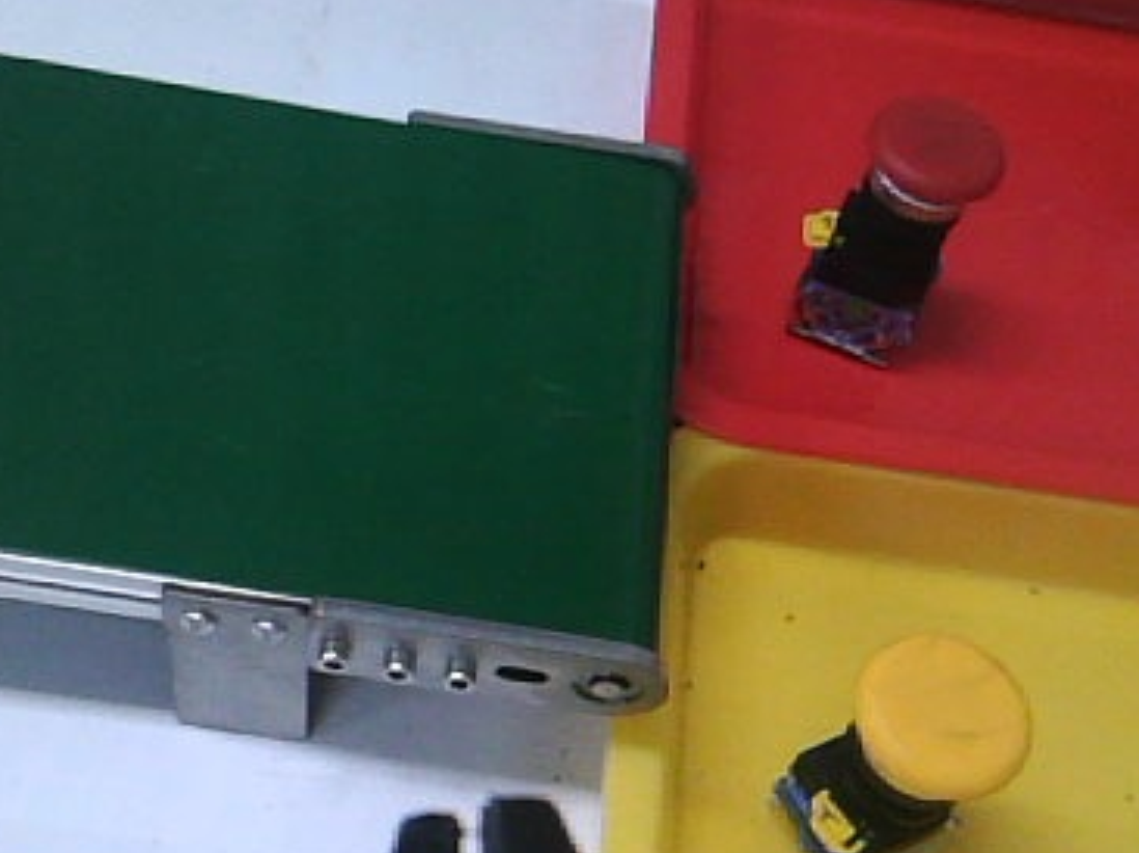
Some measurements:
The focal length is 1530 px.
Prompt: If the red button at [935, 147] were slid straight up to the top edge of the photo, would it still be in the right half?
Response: yes

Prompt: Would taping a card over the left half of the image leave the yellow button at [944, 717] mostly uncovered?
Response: yes

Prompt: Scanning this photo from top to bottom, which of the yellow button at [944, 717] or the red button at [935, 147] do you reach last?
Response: the yellow button

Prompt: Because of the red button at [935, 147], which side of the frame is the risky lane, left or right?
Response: right

